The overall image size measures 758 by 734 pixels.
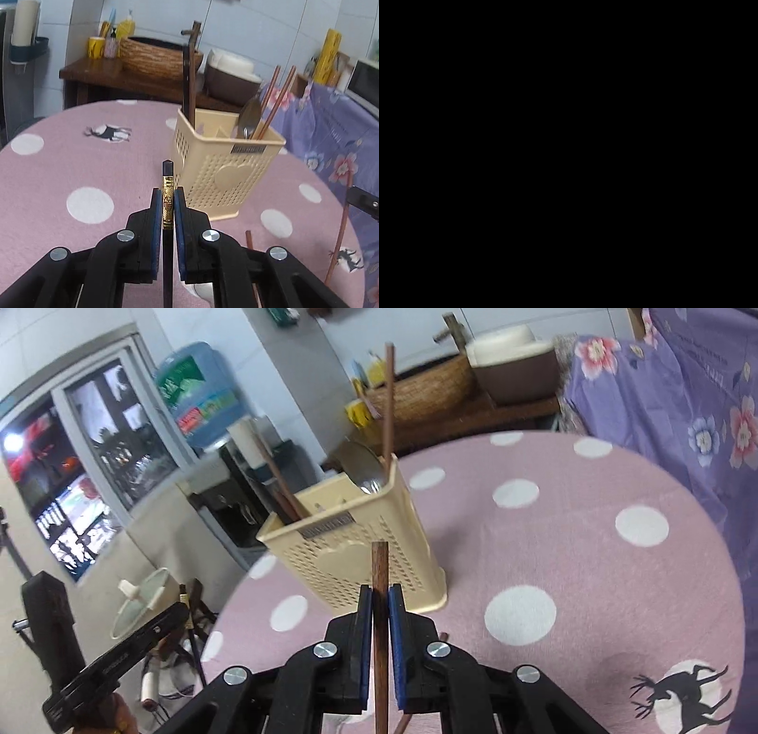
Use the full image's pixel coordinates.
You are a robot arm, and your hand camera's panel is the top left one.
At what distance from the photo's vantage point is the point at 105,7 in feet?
3.085

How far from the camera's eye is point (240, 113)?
295 mm

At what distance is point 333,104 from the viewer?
0.929 m

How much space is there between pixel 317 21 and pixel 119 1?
125.8 cm

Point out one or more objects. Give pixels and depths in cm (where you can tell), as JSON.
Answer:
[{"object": "black chopstick", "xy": [168, 181], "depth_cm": 12.4}, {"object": "wooden side table", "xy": [111, 78], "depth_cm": 75.6}, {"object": "purple floral cloth", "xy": [362, 141]}, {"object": "pink dotted table", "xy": [55, 163], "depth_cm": 32.5}, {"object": "cream utensil basket", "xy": [224, 170], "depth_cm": 26.1}, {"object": "metal spoon", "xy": [249, 117], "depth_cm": 29.8}]

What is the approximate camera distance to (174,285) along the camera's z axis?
228 mm

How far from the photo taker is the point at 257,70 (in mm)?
1246

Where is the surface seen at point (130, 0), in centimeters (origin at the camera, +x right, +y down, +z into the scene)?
(-30.6, -84.0, 94.0)

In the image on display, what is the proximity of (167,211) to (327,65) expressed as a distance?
4.436ft

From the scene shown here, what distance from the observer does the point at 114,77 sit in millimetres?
768

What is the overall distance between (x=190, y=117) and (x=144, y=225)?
184mm

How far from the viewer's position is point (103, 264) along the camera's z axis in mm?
62

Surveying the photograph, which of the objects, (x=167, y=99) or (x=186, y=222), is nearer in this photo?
(x=186, y=222)

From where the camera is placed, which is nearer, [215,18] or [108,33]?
[108,33]

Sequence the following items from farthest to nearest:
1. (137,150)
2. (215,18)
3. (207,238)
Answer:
(215,18), (137,150), (207,238)

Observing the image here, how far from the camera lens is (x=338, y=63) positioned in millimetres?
1003

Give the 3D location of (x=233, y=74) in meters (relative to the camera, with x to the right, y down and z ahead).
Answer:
(0.169, -0.293, 0.762)

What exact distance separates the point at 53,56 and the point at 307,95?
1.330 metres
